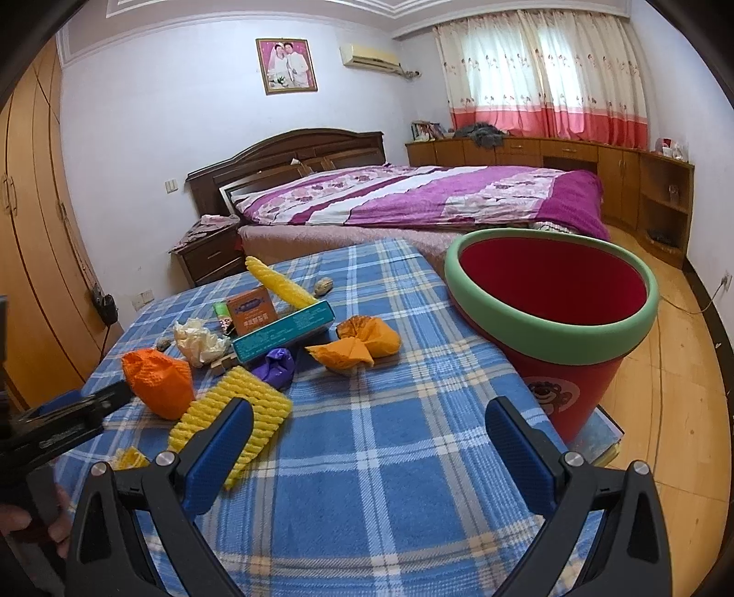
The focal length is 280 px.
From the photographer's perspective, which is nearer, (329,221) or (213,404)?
(213,404)

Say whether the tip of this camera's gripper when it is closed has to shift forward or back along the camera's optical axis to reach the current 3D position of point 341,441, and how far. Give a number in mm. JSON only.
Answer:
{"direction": "forward", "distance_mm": 40}

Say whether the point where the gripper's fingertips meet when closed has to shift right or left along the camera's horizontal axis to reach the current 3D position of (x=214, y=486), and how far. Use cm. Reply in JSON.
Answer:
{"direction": "left", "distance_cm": 5.2}

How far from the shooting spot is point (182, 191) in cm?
156.7

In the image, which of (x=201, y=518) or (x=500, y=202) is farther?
(x=500, y=202)

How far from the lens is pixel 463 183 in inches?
48.02

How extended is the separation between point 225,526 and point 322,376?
0.141m

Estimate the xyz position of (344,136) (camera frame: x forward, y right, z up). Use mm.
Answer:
(2377, -232, 1817)

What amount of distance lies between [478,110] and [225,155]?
9.216ft

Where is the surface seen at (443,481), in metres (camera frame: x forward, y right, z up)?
(0.133, 0.041, -0.089)

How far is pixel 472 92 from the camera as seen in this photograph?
2.342 metres

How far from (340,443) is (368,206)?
100.3 centimetres

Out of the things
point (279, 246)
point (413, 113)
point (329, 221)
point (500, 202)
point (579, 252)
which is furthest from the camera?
point (413, 113)

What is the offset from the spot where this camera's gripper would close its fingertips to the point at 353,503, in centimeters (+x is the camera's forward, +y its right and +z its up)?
(0.1, -0.9, -6.4)

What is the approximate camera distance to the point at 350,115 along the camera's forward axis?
7.873 feet

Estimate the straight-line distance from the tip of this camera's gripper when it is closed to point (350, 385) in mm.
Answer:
85

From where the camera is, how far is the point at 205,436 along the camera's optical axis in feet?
0.259

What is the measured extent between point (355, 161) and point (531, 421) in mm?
2892

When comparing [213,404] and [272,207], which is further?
[272,207]

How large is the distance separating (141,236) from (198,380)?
6.416 ft

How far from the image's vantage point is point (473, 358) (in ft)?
0.681

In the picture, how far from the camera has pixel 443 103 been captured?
272.1cm

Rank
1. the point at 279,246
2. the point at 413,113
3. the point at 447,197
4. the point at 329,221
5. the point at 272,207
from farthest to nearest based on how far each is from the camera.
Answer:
the point at 413,113 > the point at 272,207 > the point at 279,246 > the point at 329,221 > the point at 447,197

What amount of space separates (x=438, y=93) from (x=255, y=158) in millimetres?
2554

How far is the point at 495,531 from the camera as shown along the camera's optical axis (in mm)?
100

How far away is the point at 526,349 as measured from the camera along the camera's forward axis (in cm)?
19.2

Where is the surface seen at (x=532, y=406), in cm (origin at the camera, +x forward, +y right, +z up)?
(15.7, 10.9, -5.8)
